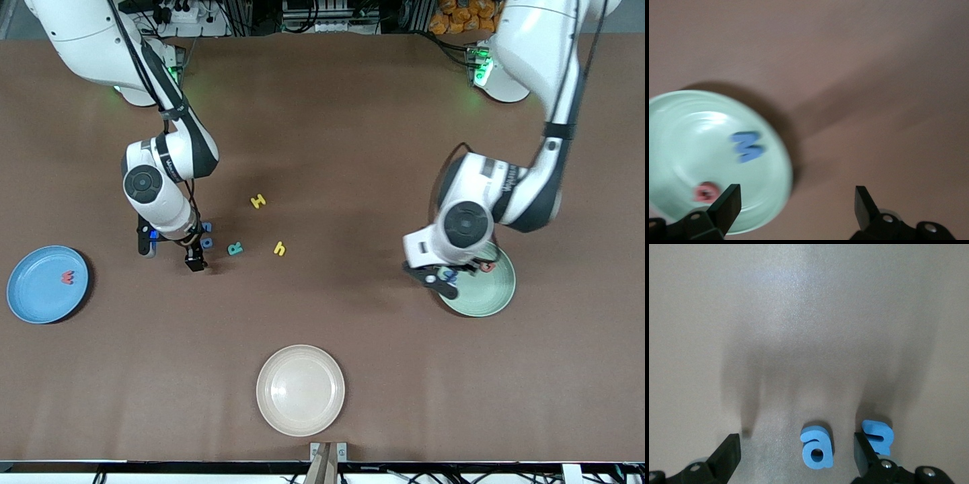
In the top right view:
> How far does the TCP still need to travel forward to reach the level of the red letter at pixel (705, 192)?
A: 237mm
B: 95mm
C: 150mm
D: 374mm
B
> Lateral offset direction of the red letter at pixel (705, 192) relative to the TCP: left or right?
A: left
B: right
A
